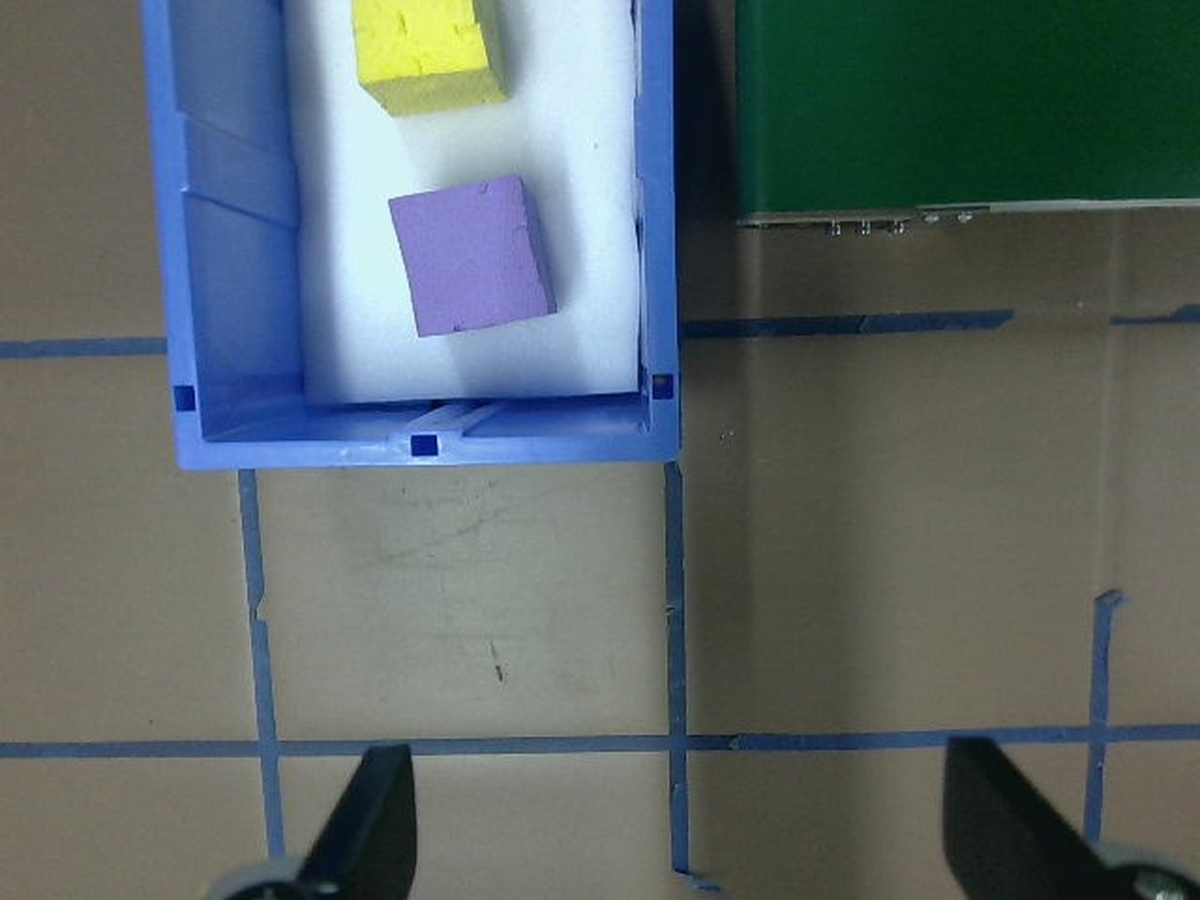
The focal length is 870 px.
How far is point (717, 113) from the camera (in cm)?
45.3
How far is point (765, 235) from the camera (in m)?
0.461
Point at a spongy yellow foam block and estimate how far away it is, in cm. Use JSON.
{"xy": [426, 51], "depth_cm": 36.7}
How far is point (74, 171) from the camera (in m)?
0.471
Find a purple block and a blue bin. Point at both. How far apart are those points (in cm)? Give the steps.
Purple block: pixel (473, 252), depth ≈ 38.0 cm
Blue bin: pixel (227, 182), depth ≈ 36.7 cm
Offset in the image plane ≈ 10.5 cm
Depth offset = 38.0 - 36.7 = 1.3 cm
Distance = √(offset in the image plane² + depth offset²) = √(10.5² + 1.3²) = 10.6 cm
